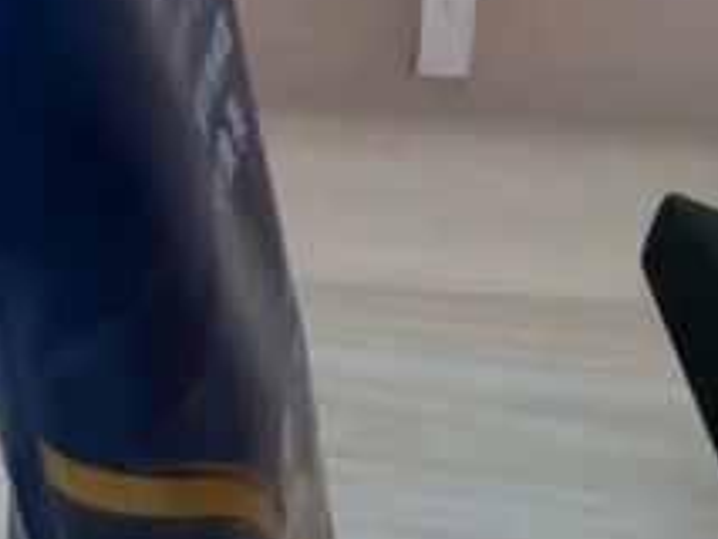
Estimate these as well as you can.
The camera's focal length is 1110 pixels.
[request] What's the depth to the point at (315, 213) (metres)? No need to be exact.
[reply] 0.33 metres
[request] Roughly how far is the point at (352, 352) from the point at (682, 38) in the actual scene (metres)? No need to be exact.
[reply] 0.20 metres
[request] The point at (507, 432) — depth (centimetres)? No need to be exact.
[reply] 27 centimetres
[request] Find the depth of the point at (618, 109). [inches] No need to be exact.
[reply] 15 inches
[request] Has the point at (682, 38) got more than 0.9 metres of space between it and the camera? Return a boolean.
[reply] False
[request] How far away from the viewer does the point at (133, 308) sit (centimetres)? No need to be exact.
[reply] 10 centimetres
